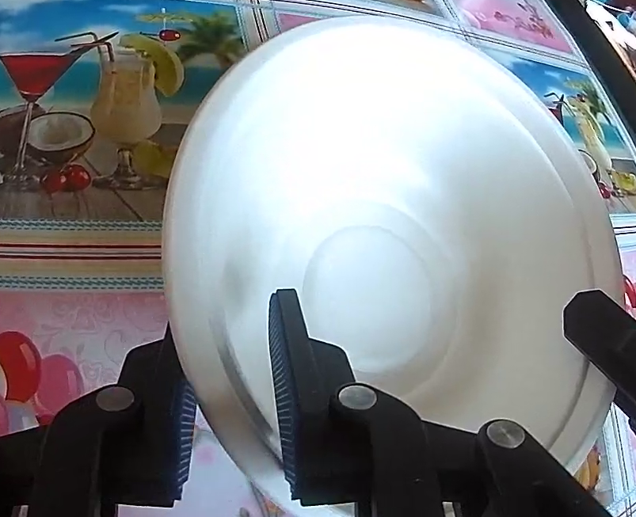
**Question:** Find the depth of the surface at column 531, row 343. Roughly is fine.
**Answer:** Around 16 centimetres

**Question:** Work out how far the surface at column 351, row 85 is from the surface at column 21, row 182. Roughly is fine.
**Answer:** Around 11 centimetres

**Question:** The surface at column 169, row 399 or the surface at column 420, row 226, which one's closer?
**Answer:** The surface at column 169, row 399

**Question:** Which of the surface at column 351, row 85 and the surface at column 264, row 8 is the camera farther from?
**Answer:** The surface at column 264, row 8

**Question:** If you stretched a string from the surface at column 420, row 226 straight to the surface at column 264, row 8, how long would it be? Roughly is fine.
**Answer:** Around 14 centimetres

